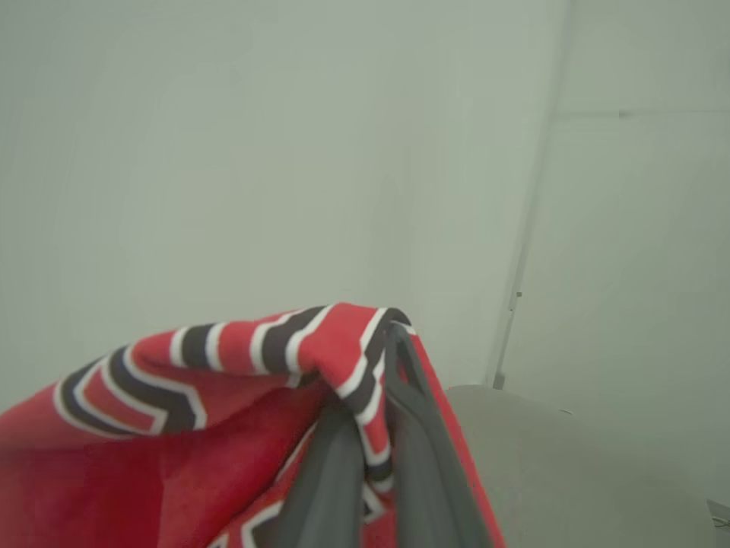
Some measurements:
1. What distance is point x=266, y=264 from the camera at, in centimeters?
50.6
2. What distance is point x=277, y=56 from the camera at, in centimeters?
43.8
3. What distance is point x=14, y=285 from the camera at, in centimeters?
34.4
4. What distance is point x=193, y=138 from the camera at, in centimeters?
41.2
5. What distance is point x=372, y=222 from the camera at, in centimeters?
60.6
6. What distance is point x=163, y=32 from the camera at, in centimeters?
36.5
